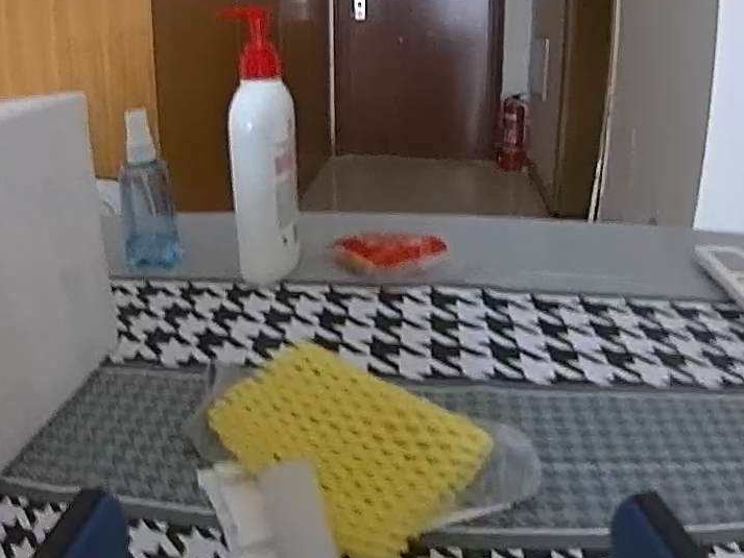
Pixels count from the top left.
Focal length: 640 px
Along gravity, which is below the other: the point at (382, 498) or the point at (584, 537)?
point at (584, 537)
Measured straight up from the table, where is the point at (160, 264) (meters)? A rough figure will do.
0.00
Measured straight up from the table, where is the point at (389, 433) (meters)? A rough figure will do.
0.03
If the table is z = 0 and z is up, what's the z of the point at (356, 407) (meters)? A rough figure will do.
0.03
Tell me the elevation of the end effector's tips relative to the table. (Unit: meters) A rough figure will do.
0.10
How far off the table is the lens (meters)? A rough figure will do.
0.20
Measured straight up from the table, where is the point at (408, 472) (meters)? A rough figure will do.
0.03
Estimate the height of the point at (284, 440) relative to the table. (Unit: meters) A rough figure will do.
0.03
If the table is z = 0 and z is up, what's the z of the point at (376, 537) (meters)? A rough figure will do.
0.02
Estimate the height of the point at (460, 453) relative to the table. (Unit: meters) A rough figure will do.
0.04
